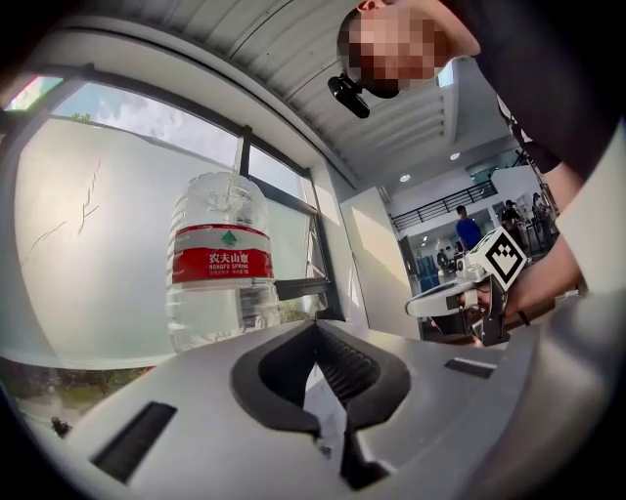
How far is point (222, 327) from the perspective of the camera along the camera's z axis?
0.197m

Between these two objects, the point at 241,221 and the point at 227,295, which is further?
the point at 241,221

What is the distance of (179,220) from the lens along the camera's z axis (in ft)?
0.725

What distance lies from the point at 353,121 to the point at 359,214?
127.5cm

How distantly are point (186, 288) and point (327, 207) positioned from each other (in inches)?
59.85

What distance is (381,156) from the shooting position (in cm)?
208.4

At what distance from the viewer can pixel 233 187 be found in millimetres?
276

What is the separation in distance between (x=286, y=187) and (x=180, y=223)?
4.569ft

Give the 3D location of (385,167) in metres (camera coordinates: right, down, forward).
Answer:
(1.288, -1.461, 2.318)

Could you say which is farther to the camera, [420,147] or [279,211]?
[420,147]

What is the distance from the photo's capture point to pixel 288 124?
47.48 inches

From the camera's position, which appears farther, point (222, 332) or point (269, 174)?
point (269, 174)

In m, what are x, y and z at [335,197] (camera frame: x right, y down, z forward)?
(0.232, -0.542, 1.522)

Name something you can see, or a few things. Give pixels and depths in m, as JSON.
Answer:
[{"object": "bottle", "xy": [222, 263], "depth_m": 0.220}]

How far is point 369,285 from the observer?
1215 mm

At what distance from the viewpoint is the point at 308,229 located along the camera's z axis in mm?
1507

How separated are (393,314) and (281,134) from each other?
77.72 inches

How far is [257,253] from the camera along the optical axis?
277 mm
